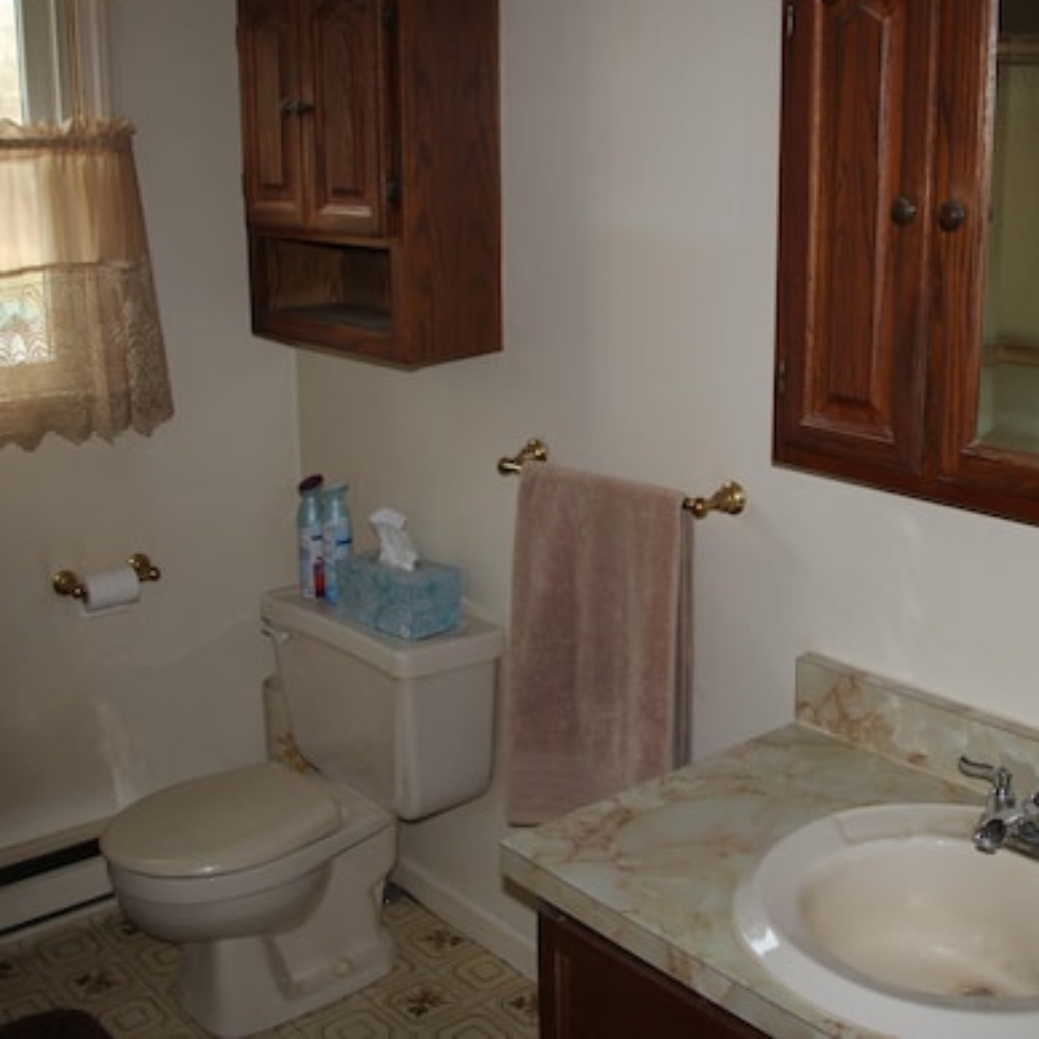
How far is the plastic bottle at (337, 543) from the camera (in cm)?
285.2
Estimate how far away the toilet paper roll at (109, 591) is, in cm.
279.5
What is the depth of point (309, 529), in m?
2.848
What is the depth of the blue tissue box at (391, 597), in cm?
266.4
